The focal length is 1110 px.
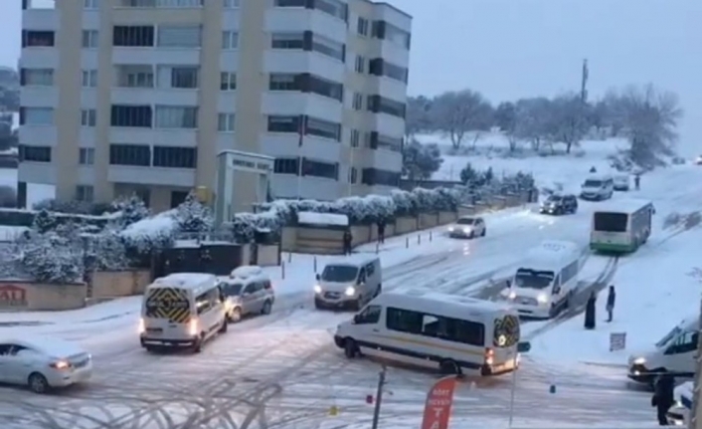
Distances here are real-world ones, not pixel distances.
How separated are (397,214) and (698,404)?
5995cm

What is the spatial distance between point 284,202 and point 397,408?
33526 mm

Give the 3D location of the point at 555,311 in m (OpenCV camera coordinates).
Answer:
(7.96, 3.76, 43.28)

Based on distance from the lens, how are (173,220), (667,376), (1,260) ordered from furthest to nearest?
1. (173,220)
2. (1,260)
3. (667,376)

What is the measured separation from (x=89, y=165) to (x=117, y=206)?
1251cm

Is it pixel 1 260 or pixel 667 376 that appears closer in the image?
pixel 667 376

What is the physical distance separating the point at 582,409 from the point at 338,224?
106 feet

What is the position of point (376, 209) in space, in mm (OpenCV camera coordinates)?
(1479, -290, 64812)

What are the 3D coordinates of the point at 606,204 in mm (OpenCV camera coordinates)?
(14203, -554, 61875)

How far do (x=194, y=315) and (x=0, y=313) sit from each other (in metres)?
10.3

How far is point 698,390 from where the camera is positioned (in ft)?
28.5

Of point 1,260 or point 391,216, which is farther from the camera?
point 391,216

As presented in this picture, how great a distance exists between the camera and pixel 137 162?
74250 mm

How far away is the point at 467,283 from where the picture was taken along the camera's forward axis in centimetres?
5072

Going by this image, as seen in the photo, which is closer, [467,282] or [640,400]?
[640,400]

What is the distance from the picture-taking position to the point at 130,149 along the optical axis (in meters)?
74.5

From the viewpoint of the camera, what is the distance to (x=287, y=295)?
149ft

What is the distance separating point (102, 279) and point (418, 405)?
1928cm

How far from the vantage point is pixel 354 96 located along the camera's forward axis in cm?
7988

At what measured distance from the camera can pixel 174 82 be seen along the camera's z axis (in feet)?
242

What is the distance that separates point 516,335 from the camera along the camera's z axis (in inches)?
1256

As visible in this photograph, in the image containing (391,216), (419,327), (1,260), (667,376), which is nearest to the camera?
(667,376)

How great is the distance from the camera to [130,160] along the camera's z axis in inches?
2933
